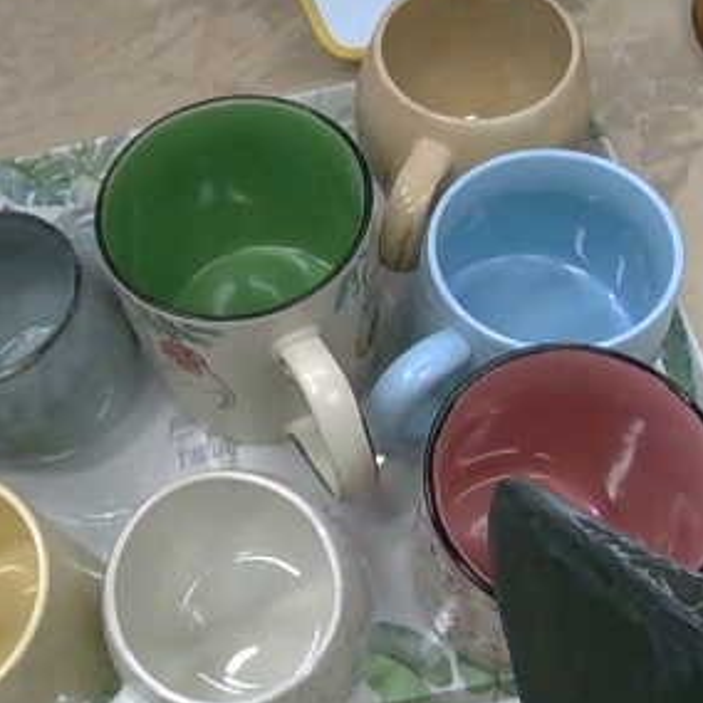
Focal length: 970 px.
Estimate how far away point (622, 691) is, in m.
0.099
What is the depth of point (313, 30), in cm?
54.2
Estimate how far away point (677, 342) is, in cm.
40.9
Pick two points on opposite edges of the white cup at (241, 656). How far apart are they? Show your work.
Physical size ≈ 8.7 cm
Edge pixels: (104, 625), (356, 682)
Size in the image = sqrt((356 - 104)^2 + (682 - 625)^2) = 258 px
